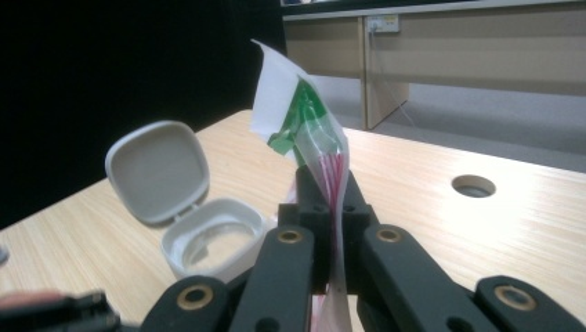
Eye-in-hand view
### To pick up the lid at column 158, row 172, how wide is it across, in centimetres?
It's about 7.3 cm across.

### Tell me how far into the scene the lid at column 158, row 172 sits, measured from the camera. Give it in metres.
0.242 m.

